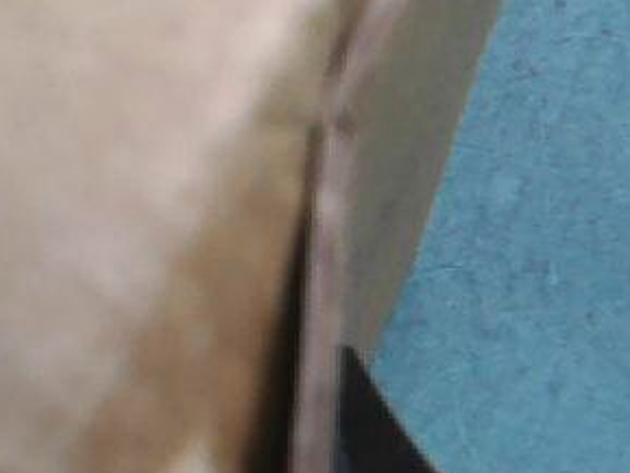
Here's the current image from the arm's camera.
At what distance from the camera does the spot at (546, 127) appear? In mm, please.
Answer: 259 mm.
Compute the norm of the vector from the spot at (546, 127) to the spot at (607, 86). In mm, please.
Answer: 19 mm.
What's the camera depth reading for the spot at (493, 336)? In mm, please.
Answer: 242 mm.
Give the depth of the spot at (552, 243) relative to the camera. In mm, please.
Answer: 249 mm.
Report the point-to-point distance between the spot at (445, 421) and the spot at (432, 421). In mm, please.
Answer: 3 mm.
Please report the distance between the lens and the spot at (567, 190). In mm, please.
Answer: 254 mm.
